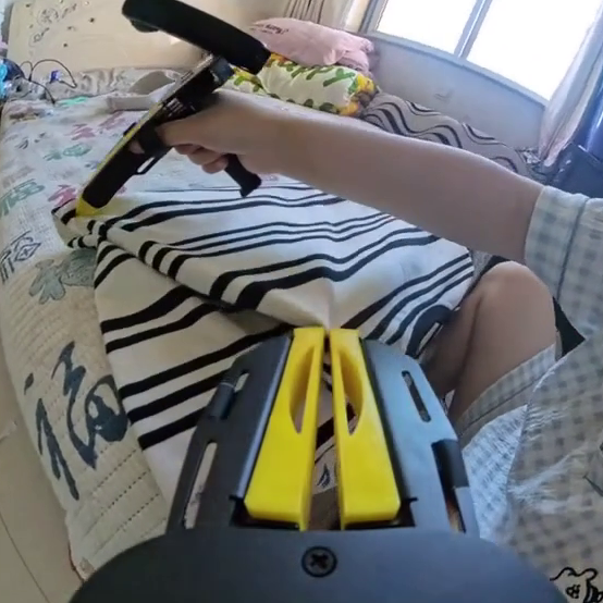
closest to cam between the spot at (425, 540) and the spot at (524, 157)? Return JSON.
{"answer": "spot at (425, 540)"}
Depth to the spot at (175, 317), please. Measure in m. Return JSON.
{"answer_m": 0.220}
Camera distance of the spot at (517, 97) (m)? Return JSON.
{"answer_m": 1.199}
Checking: how far is the spot at (169, 373) from my camera right now (m)? Return JSON.
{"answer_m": 0.187}
Which of these two is further from the camera: the spot at (392, 496), the spot at (155, 493)? Return JSON.
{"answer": "spot at (155, 493)"}
